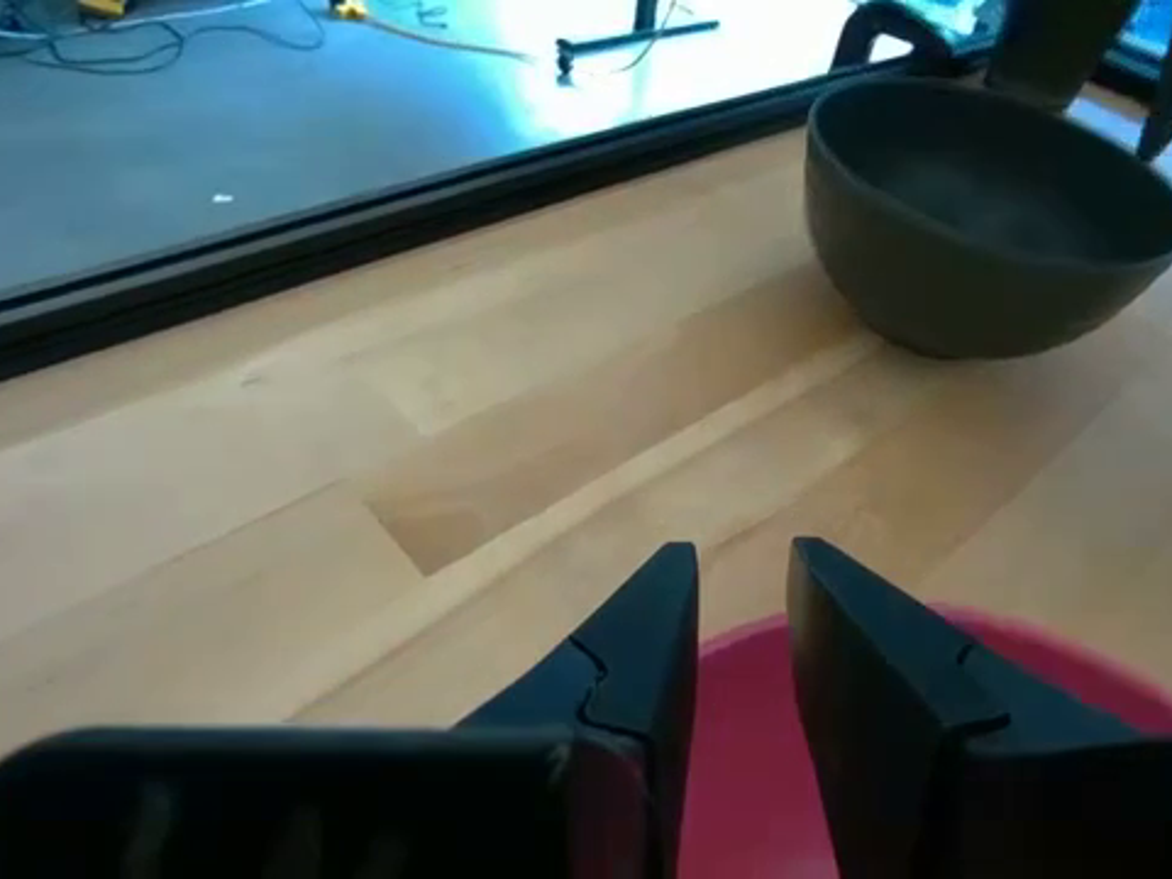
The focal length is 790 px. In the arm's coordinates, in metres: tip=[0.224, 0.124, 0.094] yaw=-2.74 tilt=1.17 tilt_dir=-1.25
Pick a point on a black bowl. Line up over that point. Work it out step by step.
Black bowl: pixel (936, 255)
Going straight down, the gripper lands at: (617, 870)
Gap right in the image: about 0.094 m
Gap up in the image: about 0.177 m
Image right, in the arm's axes = (cos(yaw), sin(yaw)) = (cos(-2.74), sin(-2.74)) = (-0.920, -0.391)
Image up, in the arm's axes = (-sin(yaw), cos(yaw)) = (0.391, -0.920)
Move = gap right * image right + gap up * image up = 0.094 * (-0.920, -0.391) + 0.177 * (0.391, -0.920) = (-0.017, -0.200) m
New position = tip + move = (0.224, 0.124) + (-0.017, -0.200) = (0.207, -0.076) m
Distance to move = sqrt((-0.017)^2 + (-0.200)^2) = 0.201 m
Lined up before the move (within 0.02 m)? 0.201 >= 0.02, so no
